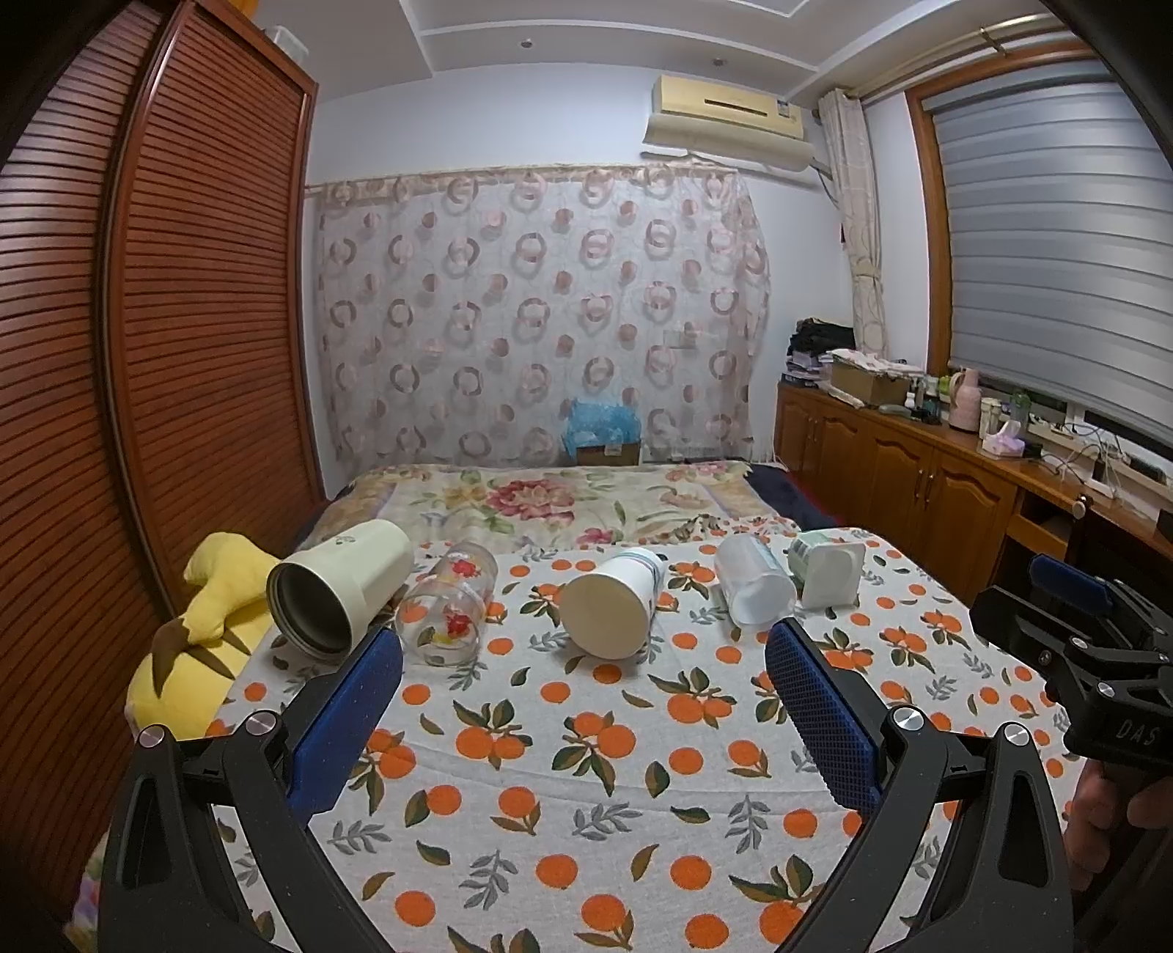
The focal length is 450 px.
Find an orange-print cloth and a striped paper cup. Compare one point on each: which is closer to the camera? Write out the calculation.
Orange-print cloth: pixel (587, 792), depth ≈ 21.7 cm
Striped paper cup: pixel (613, 600), depth ≈ 31.1 cm
Comparison: 21.7 < 31.1
Answer: orange-print cloth
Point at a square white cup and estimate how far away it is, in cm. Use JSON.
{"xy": [829, 569], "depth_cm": 36.3}
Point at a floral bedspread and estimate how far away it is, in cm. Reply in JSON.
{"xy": [558, 506], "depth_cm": 128.4}
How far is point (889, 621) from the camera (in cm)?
33.8
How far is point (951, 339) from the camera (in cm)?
142.8
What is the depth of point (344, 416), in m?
2.08
